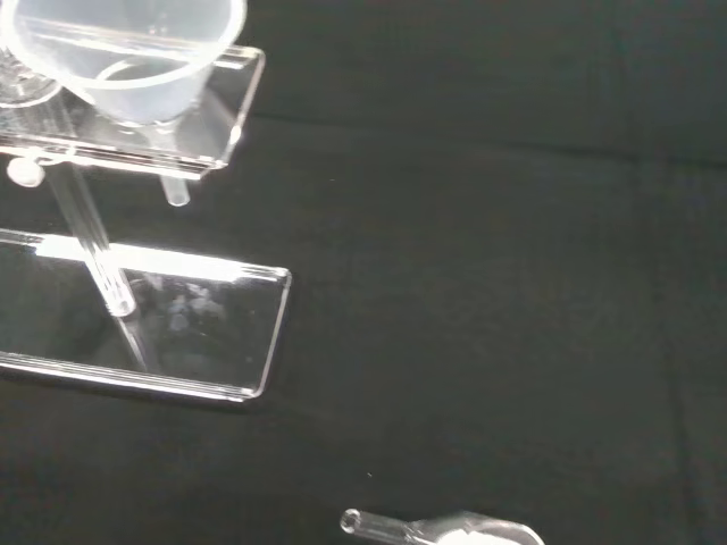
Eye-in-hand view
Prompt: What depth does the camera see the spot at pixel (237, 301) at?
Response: 45.7 cm.

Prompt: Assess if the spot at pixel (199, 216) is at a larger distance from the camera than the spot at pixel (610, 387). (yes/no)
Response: Yes.

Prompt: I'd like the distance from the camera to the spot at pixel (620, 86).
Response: 61.4 cm.

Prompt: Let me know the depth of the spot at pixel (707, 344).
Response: 45.7 cm.

